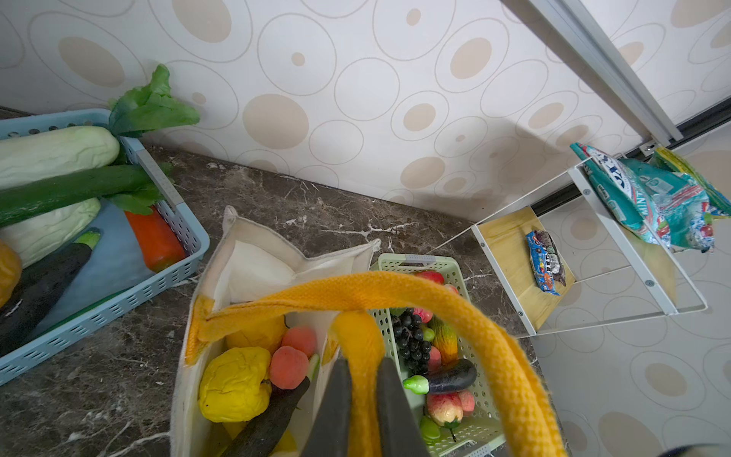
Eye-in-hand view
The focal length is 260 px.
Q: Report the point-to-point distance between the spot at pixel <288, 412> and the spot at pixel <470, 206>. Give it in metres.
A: 0.668 m
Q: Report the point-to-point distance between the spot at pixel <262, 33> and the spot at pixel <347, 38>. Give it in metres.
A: 0.106 m
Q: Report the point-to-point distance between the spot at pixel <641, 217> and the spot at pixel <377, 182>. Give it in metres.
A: 0.432 m
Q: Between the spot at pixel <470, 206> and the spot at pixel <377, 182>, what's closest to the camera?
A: the spot at pixel <377, 182>
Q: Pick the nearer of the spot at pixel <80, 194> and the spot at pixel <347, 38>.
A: the spot at pixel <80, 194>
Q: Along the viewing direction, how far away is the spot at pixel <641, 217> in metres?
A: 0.301 m
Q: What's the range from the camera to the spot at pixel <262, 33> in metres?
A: 0.318 m
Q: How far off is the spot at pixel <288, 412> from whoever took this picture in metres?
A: 0.285 m
